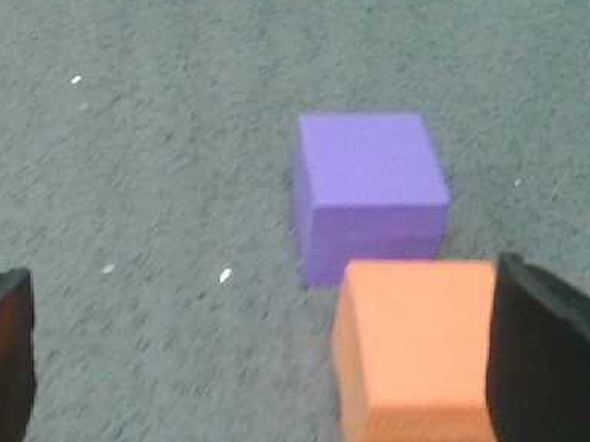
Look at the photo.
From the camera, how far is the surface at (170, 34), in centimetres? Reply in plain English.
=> From the lens, the surface at (170, 34) is about 49.8 cm away.
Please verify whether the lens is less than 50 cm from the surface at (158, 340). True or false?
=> true
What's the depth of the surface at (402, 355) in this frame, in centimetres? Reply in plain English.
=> From the viewpoint of this photo, the surface at (402, 355) is 28.1 cm away.
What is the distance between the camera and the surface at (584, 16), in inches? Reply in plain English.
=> The range from the camera to the surface at (584, 16) is 21.5 in.
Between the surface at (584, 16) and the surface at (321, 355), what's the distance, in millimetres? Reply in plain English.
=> Straight-line distance, the surface at (584, 16) to the surface at (321, 355): 350 mm.
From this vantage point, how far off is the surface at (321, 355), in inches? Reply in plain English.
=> The surface at (321, 355) has a depth from the camera of 13.7 in.
